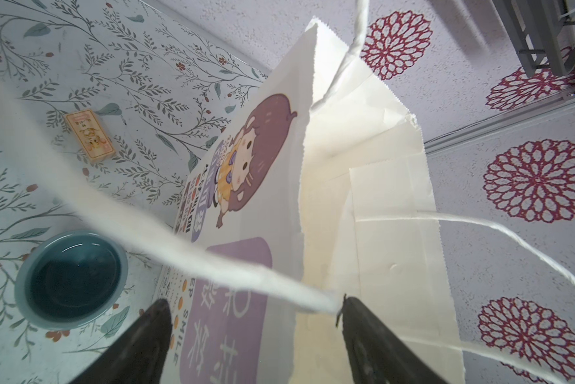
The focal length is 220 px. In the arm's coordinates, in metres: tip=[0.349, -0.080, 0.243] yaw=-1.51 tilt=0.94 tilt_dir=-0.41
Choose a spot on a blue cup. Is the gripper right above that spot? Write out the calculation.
Blue cup: at (70, 280)
Going straight down, the gripper lands at: (257, 311)
Error right in the image ≈ -0.090 m
Error up in the image ≈ 0.006 m
Image right, in the arm's axes = (cos(yaw), sin(yaw)) = (cos(-1.51), sin(-1.51)) = (0.061, -0.998)
Image up, in the arm's axes = (-sin(yaw), cos(yaw)) = (0.998, 0.061)
Move = error right × image right + error up × image up = -0.090 × (0.061, -0.998) + 0.006 × (0.998, 0.061) = (0.000, 0.090) m
Target = tip + move = (0.349, -0.080) + (0.000, 0.090) = (0.349, 0.010) m
Length of the move = √(0.000² + 0.090²) = 0.090 m
Lined up (within 0.02 m)? 0.090 ≥ 0.02, so no
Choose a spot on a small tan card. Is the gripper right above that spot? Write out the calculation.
Small tan card: at (95, 141)
Going straight down, the gripper lands at: (257, 311)
Error right in the image ≈ -0.097 m
Error up in the image ≈ 0.156 m
Image right, in the arm's axes = (cos(yaw), sin(yaw)) = (cos(-1.51), sin(-1.51)) = (0.061, -0.998)
Image up, in the arm's axes = (-sin(yaw), cos(yaw)) = (0.998, 0.061)
Move = error right × image right + error up × image up = -0.097 × (0.061, -0.998) + 0.156 × (0.998, 0.061) = (0.150, 0.106) m
Target = tip + move = (0.349, -0.080) + (0.150, 0.106) = (0.499, 0.026) m
Length of the move = √(0.150² + 0.106²) = 0.184 m
Lined up (within 0.02 m)? 0.184 ≥ 0.02, so no
